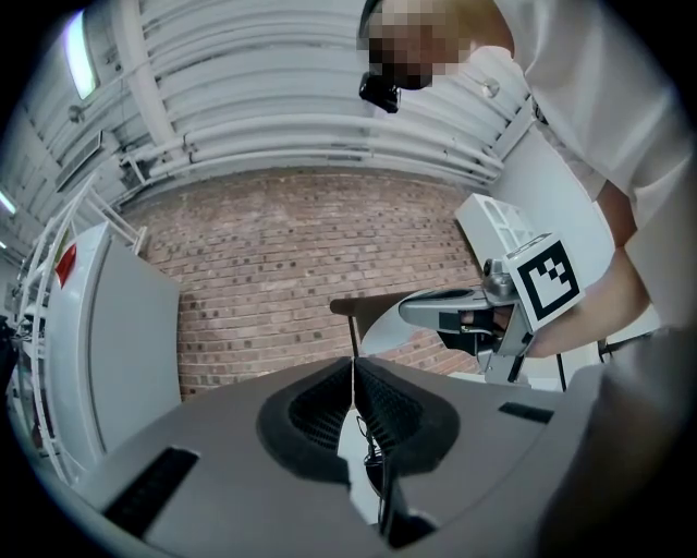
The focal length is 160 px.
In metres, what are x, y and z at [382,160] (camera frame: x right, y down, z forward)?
(0.322, -1.145, 1.397)

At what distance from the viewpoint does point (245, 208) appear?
1.009 m

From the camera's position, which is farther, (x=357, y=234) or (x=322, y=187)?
(x=322, y=187)

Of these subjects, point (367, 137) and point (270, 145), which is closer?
point (270, 145)

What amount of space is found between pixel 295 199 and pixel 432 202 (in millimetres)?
1253

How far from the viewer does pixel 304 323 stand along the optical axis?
81.9 centimetres

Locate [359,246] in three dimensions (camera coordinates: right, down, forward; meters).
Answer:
(0.065, -0.200, 1.054)

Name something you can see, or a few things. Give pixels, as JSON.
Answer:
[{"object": "grey panel", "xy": [119, 350]}]

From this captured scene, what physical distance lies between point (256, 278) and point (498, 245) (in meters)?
1.643

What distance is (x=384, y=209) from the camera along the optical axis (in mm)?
1234

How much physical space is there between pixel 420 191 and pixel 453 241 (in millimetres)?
606

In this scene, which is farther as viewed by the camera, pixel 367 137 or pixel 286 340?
pixel 367 137

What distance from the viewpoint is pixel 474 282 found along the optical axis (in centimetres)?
114.2

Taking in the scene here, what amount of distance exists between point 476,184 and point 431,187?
1.051 metres

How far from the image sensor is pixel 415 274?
41.66 inches

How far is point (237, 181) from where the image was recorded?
109.7cm

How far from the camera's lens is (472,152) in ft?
4.193

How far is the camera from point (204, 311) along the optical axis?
28.68 inches
